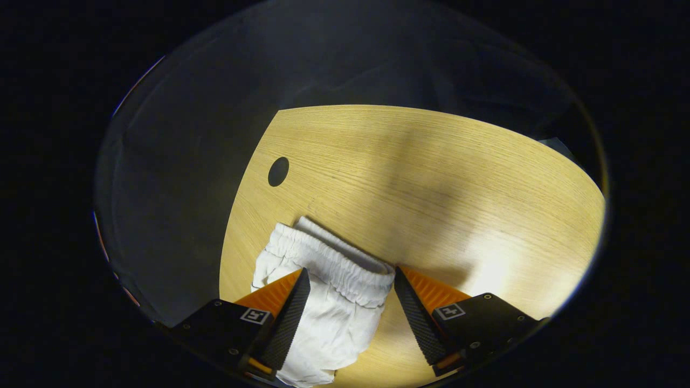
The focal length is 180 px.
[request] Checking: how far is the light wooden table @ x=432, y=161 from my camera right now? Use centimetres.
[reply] 15.6
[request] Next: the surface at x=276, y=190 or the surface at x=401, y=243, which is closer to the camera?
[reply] surface at x=401, y=243
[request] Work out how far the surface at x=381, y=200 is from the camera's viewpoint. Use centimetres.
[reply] 17.5
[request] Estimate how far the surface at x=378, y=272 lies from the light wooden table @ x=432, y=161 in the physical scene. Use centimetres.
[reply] 13.5
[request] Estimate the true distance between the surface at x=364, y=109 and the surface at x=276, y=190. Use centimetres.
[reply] 20.5
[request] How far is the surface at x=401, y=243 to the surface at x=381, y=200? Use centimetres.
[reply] 5.4
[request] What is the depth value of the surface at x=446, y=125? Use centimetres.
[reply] 15.7
